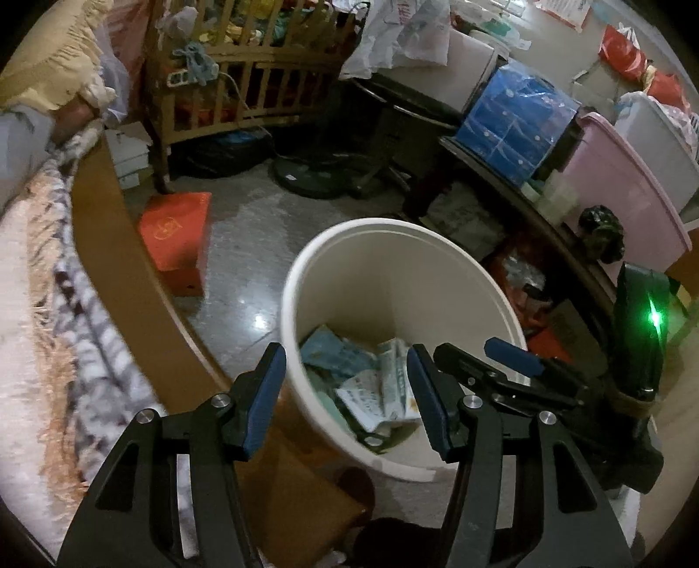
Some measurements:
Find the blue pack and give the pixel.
column 515, row 118
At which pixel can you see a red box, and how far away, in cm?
column 178, row 236, 60.2 cm
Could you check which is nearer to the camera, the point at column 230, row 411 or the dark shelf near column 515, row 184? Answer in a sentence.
Weighing the point at column 230, row 411 against the dark shelf near column 515, row 184 for camera distance, the nearer is the point at column 230, row 411.
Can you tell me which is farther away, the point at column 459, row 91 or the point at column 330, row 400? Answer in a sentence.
Between the point at column 330, row 400 and the point at column 459, row 91, the one that lies farther from the camera is the point at column 459, row 91.
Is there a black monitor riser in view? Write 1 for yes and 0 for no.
0
